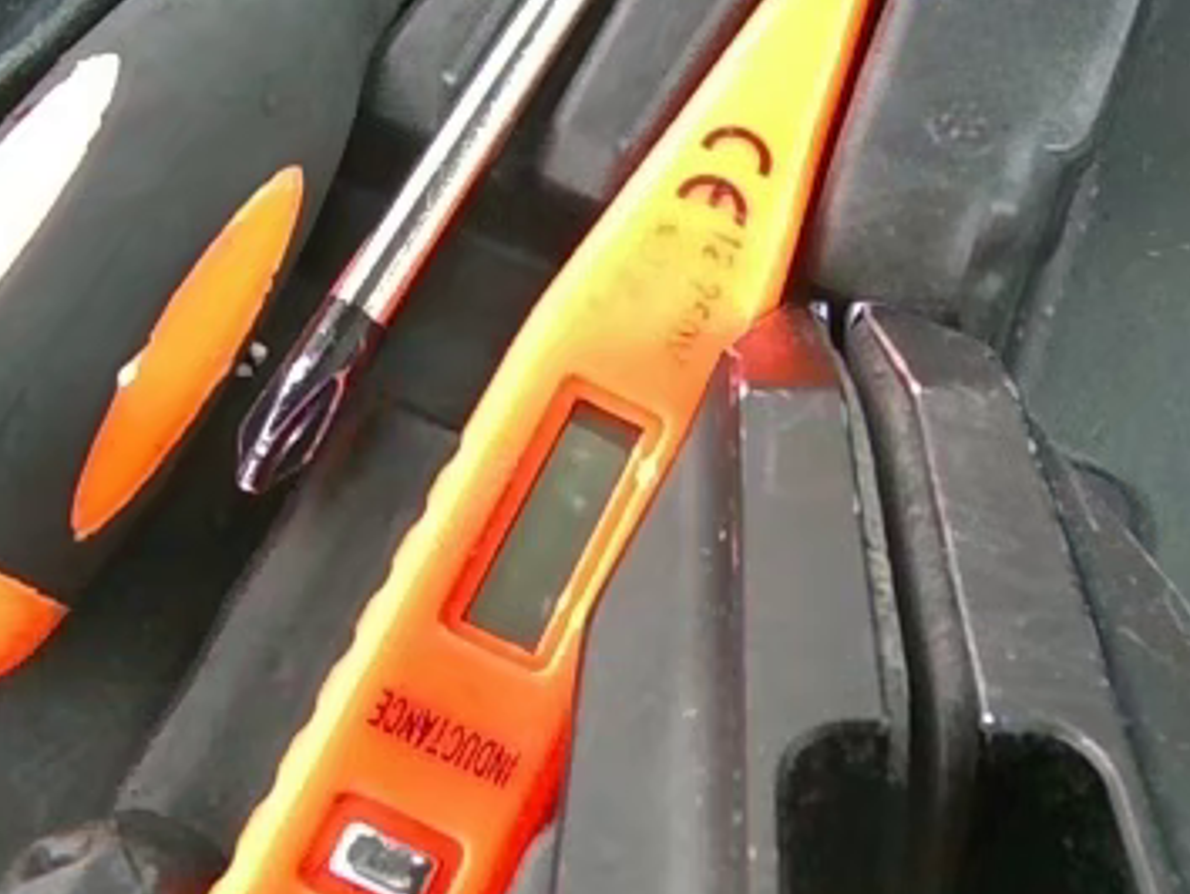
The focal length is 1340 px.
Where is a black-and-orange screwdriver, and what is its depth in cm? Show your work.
Position in the image: (72, 304)
Edge pixels: (28, 102), (279, 271)
Size in pixels = √((279 - 28)² + (271 - 102)²) = 303 px
True size ≈ 2.1 cm
Depth = focal length · true size / size in pixels = 1340 · 2.1 / 303 = 9.3 cm
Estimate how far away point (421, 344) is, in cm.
10.3
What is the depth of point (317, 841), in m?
0.08
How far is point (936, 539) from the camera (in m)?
0.07
